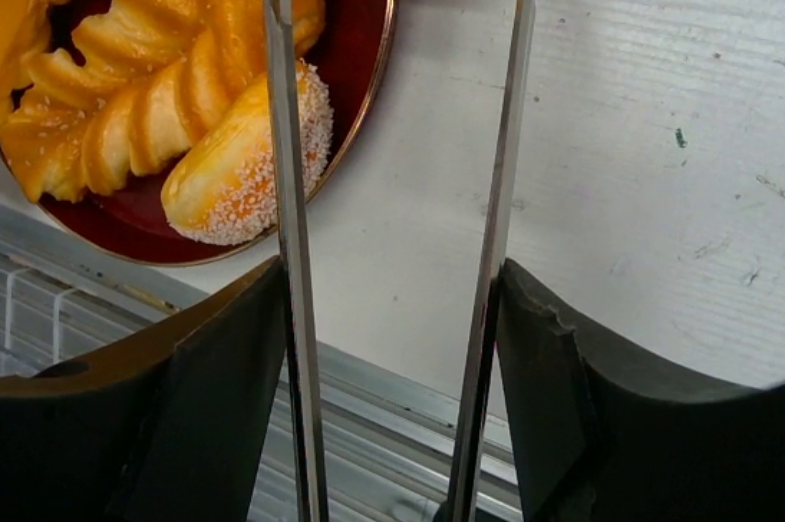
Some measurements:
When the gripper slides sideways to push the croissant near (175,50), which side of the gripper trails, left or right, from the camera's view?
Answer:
right
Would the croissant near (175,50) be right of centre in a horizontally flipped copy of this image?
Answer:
yes
